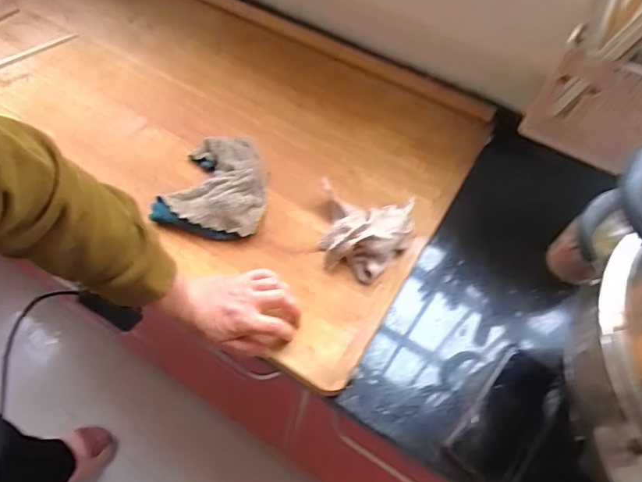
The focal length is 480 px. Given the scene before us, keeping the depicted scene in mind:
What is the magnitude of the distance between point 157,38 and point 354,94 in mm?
366

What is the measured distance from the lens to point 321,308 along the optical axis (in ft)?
1.916

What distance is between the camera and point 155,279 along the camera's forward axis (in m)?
0.477

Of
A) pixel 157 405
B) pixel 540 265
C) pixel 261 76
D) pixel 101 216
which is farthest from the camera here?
pixel 157 405

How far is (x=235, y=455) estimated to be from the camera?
116.4 cm

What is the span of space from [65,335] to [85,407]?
0.216 meters

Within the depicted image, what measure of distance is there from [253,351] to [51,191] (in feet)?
0.889

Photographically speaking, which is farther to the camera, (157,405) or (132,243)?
(157,405)

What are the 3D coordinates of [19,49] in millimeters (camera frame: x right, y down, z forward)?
(-521, -329, 808)

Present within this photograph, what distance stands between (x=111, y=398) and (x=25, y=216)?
1.010 m

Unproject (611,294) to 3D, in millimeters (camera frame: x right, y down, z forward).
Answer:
(251, 46, 425)

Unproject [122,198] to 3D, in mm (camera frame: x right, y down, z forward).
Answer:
(-194, -41, 462)

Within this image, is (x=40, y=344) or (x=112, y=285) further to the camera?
(x=40, y=344)

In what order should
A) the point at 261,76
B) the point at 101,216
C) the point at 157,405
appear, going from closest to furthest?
the point at 101,216 → the point at 261,76 → the point at 157,405

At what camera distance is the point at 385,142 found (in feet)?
2.394

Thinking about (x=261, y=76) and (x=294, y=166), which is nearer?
(x=294, y=166)

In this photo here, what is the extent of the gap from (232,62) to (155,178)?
0.271 meters

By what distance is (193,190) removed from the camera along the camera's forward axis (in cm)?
62.1

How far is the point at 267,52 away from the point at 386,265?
0.452 metres

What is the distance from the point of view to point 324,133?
73.1cm

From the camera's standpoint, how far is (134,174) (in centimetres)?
68.3

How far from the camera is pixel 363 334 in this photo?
0.571 m

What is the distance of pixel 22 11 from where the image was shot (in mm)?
853
